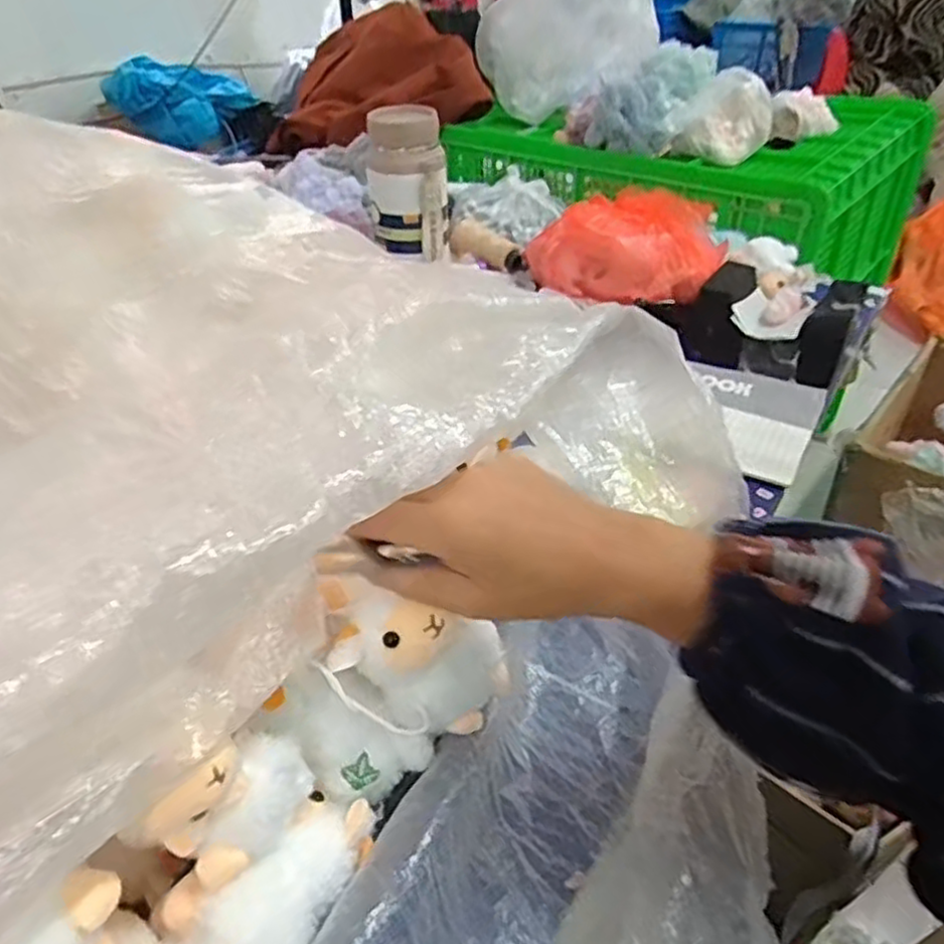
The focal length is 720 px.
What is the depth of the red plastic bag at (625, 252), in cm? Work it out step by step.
Edges: (525, 246), (724, 262)
Physical span ≈ 23.8 cm
Span in the image = √((724 - 525)² + (262 - 246)²) = 200 px
Distance = focal length · physical span / span in the image = 720 · 23.8 / 200 = 85.7 cm
